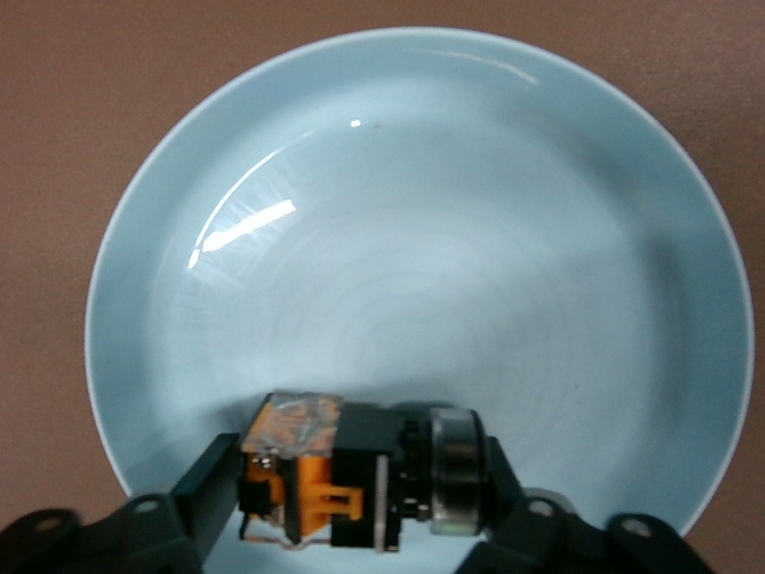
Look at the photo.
Relative to the gripper's current aim, how far over and up or down is the plate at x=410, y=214?
Options: right 0.017 metres / down 0.087 metres | right 0.017 metres / up 0.087 metres
right 0.017 metres / up 0.087 metres
